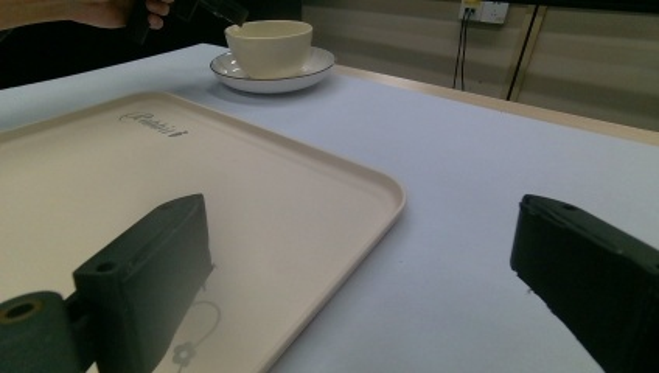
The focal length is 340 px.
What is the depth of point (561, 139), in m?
0.345
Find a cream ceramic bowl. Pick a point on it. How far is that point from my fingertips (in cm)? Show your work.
Where the fingertips would meet: pixel (355, 212), depth ≈ 11.2 cm
Cream ceramic bowl: pixel (268, 42), depth ≈ 41.2 cm
Forward = object depth - fingertip depth = 41.2 - 11.2 = 30.0 cm
Right of the fingertips ≈ -8.3 cm
Down from the fingertips ≈ -18.6 cm
Distance = sqrt(forward^2 + right^2 + down^2) = sqrt(30.0^2 + (-8.3)^2 + (-18.6)^2) = 36.3 cm
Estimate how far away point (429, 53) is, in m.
1.419
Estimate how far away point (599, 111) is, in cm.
120.2
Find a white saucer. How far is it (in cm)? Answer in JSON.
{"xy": [260, 86], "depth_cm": 41.9}
